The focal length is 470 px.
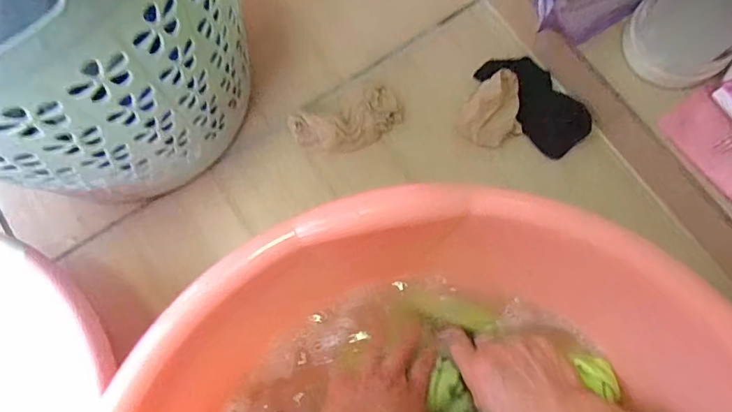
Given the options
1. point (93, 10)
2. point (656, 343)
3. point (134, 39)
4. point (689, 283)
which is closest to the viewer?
point (93, 10)

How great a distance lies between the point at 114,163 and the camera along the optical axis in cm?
37.6

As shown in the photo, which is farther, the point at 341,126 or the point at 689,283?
the point at 341,126

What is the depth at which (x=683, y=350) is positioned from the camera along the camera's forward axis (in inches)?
13.51

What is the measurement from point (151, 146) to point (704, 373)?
17.83 inches

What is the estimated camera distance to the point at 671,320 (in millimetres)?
335

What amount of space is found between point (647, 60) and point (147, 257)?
55.7cm

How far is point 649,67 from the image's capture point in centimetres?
47.1

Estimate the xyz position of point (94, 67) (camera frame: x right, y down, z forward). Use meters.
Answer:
(-0.154, -0.078, 0.267)

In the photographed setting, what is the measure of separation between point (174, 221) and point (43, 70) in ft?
0.936

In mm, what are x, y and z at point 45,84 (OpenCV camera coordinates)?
(-176, -67, 258)

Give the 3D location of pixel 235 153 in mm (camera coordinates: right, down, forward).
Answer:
(-147, -59, 530)

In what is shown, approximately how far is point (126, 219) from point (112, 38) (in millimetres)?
294

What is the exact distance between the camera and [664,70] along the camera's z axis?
0.463 meters

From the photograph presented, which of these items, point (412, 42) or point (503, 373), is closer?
point (503, 373)

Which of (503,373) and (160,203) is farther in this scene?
(160,203)

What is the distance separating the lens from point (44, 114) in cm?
27.4

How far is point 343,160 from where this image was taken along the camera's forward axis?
20.93 inches

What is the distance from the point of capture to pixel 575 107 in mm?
527

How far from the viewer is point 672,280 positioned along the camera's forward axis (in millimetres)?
315

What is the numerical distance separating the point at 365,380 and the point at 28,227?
395 mm

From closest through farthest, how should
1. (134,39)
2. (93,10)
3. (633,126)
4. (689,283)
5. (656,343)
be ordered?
(93,10), (134,39), (689,283), (656,343), (633,126)

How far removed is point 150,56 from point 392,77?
318 mm
